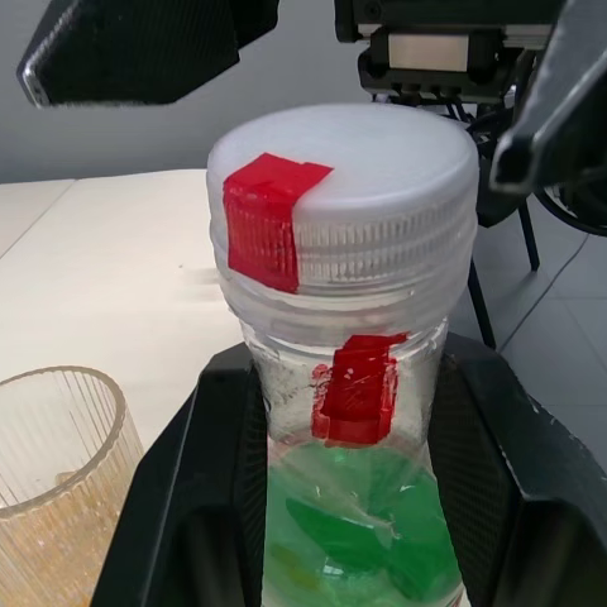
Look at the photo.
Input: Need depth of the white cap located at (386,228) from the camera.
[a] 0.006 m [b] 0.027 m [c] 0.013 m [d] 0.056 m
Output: d
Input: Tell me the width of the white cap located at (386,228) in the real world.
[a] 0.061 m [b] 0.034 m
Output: b
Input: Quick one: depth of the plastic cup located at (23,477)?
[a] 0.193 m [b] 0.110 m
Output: a
